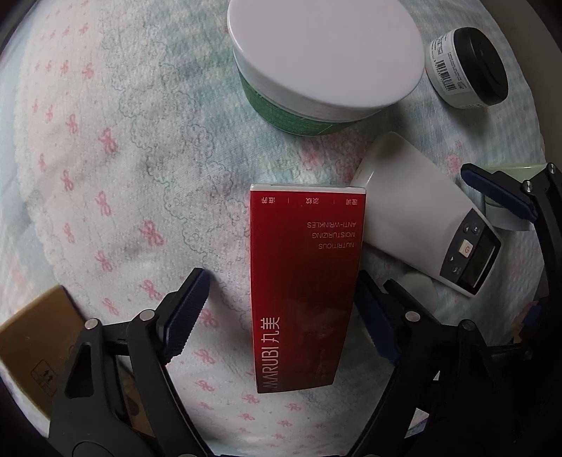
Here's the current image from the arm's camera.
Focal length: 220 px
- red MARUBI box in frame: Yes
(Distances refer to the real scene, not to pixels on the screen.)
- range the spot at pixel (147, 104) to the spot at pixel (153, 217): 3.2 inches
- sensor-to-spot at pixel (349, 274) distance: 4.2 inches
